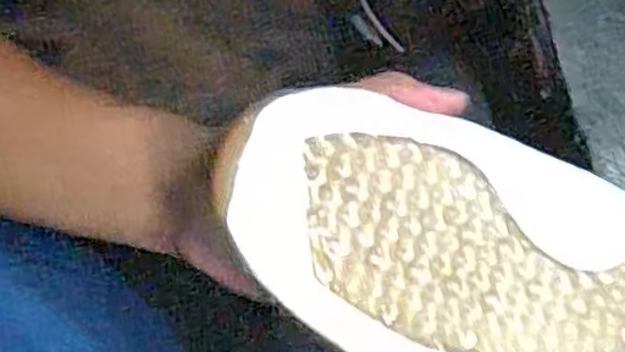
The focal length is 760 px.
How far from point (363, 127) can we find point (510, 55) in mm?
209

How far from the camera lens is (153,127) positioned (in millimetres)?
353

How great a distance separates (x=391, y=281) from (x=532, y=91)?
218 mm

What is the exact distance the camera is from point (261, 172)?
0.29 m

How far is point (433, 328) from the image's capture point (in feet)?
1.09

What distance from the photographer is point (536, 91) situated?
48.6 centimetres

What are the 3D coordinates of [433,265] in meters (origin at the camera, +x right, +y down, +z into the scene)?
(0.052, 0.038, 0.333)

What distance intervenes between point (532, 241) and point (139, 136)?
0.611 feet

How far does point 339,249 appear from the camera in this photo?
316mm

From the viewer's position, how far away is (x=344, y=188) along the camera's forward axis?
1.037 feet

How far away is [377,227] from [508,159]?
66 millimetres

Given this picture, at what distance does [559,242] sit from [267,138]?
0.489 feet

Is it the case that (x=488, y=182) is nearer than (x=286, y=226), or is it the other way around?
(x=286, y=226)

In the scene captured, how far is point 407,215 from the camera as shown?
1.078 feet

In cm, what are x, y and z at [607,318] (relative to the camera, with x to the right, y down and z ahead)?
(13.8, 6.6, 36.2)

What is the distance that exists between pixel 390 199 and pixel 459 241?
3.9cm

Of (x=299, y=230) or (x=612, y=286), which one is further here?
(x=612, y=286)

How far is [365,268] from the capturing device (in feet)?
1.05

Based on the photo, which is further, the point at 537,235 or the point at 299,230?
the point at 537,235

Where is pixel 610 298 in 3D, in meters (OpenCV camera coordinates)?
(0.140, 0.057, 0.363)

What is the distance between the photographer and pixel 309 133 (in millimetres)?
305
